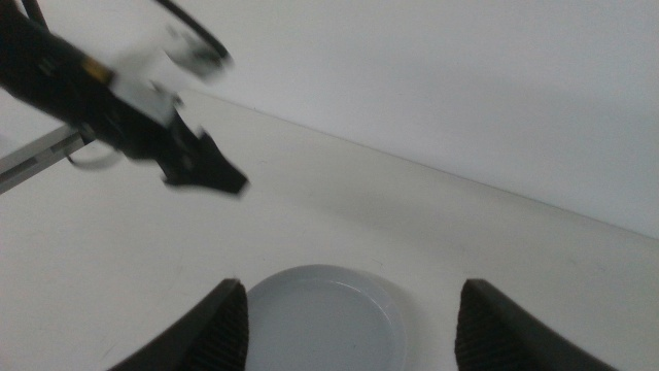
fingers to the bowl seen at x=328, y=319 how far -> 409 mm
